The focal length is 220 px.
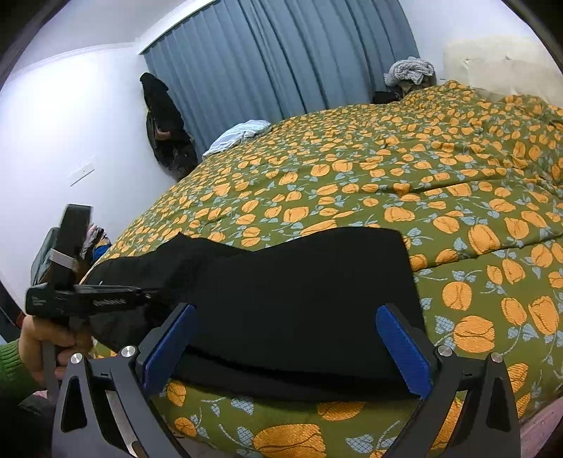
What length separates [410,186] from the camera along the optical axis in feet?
1.17

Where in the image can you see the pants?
[298,274]

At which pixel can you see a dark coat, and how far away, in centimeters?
(165, 126), 197.1 centimeters

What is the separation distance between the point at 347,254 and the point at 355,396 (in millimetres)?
133

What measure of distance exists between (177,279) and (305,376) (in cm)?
21.7

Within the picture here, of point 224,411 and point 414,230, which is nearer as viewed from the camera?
point 224,411

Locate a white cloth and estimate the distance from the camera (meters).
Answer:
(239, 135), 1.322 meters

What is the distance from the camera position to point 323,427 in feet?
0.38

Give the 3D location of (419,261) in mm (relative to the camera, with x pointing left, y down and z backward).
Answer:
(-149, 21, -207)

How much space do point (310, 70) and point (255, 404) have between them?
2585mm

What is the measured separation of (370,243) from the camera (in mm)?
214

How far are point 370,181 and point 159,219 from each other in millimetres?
626

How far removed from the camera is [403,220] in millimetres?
266

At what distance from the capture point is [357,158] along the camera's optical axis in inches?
20.78

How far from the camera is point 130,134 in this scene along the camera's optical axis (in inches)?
70.34

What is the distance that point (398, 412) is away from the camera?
0.11 meters

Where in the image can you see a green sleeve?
[11, 356]

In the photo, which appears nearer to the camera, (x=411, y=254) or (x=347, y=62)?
(x=411, y=254)

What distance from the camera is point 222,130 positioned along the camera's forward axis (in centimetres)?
240.3

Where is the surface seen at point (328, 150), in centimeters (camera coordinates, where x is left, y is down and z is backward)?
(-14.3, -30.2, -66.2)

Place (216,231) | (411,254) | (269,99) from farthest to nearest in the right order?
(269,99)
(216,231)
(411,254)
